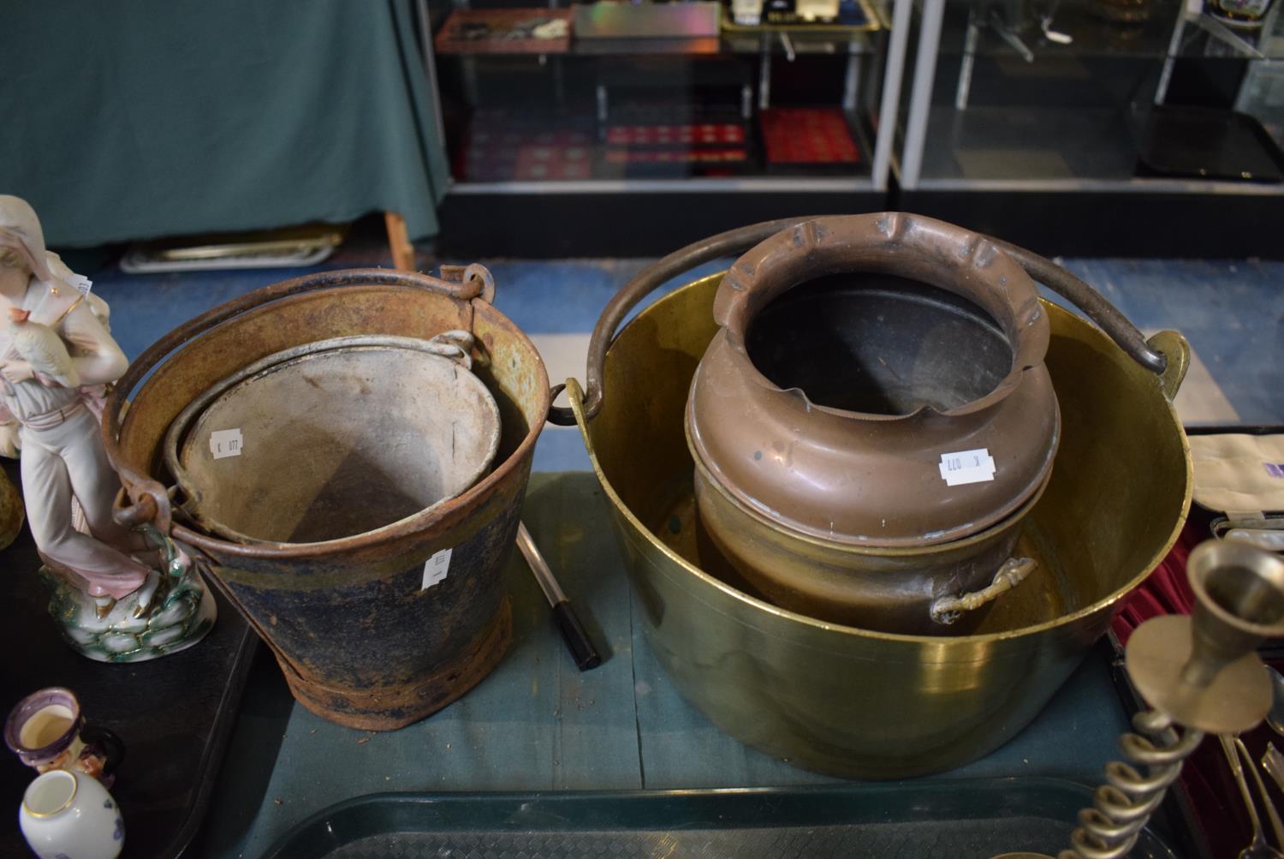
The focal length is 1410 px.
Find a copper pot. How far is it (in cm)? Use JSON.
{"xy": [875, 419], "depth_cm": 75.7}
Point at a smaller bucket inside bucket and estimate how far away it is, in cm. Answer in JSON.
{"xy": [336, 443], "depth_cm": 94.8}
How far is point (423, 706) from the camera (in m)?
0.89
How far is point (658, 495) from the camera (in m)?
1.02
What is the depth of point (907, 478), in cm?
76.1
